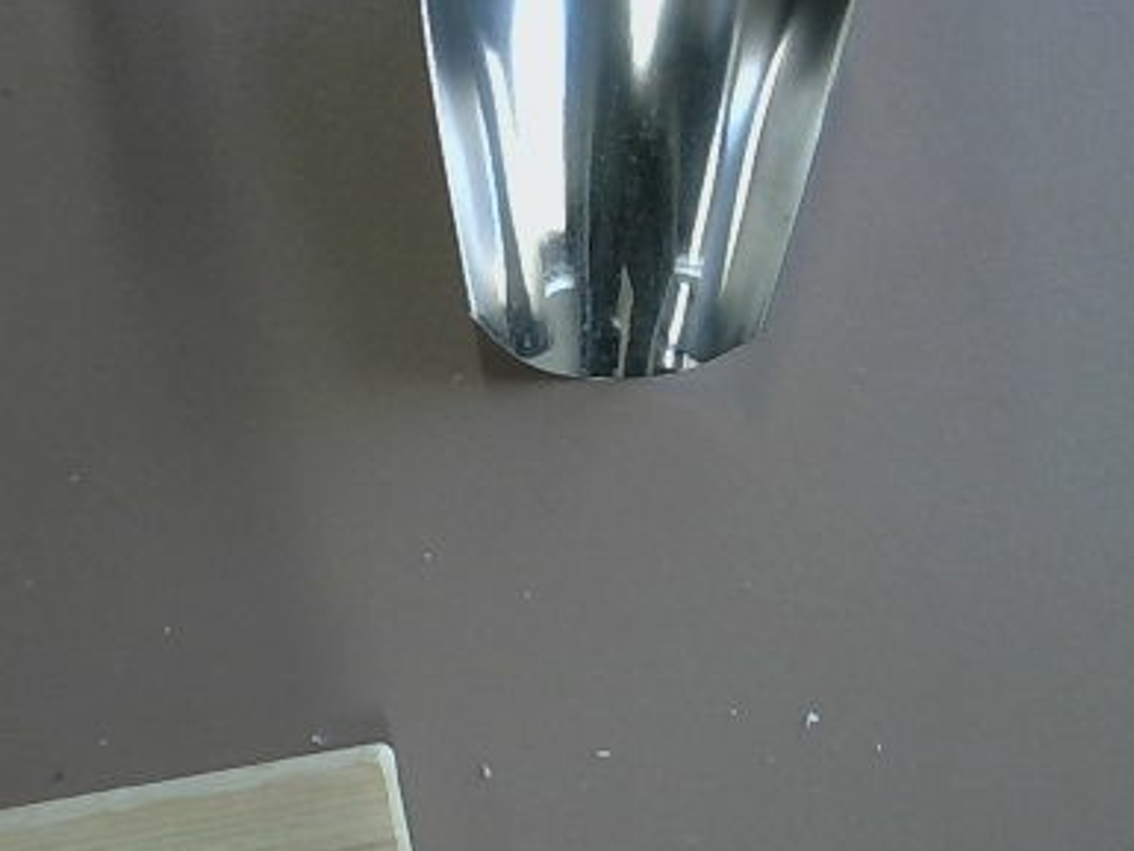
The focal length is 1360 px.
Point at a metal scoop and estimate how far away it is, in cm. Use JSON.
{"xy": [640, 60], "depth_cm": 31.0}
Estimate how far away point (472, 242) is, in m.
0.317
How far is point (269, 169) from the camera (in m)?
0.337
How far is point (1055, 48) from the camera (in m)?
0.330
